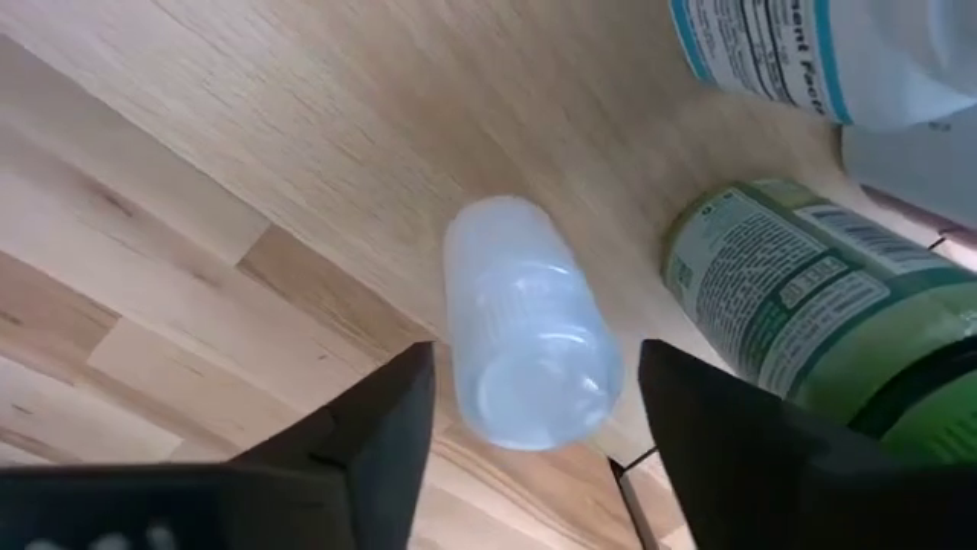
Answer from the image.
Would a person facing the camera see the translucent white bottle at [525, 330] to the left of the white blue-labelled bottle at [794, 55]?
Answer: No
A sideways reach starts at the white blue-labelled bottle at [794, 55] and ends at the translucent white bottle at [525, 330]. Which image direction is that, left or right?
Answer: Left
Mirror this picture across its horizontal midline: is the green bottle at [808, 306] now right or left of centre?
Answer: Right
With y measured upward from the image's bottom edge, is the y of the white blue-labelled bottle at [794, 55] less than the y of the green bottle at [808, 306]?
Answer: No
